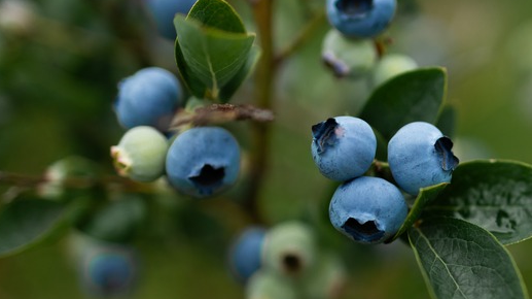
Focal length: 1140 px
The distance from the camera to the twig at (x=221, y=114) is 218 millimeters.
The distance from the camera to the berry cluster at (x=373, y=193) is 212 millimeters.
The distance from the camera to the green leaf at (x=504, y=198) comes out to 223 millimeters.
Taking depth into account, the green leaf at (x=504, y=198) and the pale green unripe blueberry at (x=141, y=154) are 72 millimeters apart.
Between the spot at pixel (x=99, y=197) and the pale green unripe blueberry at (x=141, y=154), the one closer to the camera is the pale green unripe blueberry at (x=141, y=154).
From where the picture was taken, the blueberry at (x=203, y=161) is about 225 millimeters away.
